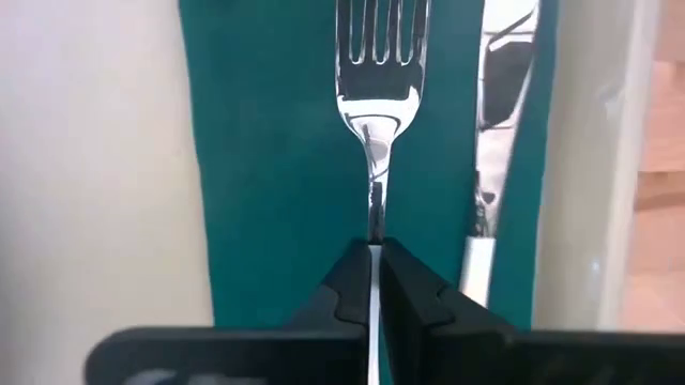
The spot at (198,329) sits 1.3 inches from the camera.
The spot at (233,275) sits 5.0 inches from the camera.
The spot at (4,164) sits 4.4 inches from the camera.
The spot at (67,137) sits 4.5 inches from the camera.
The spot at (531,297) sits 5.5 inches from the camera.
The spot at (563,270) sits 5.4 inches from the camera.
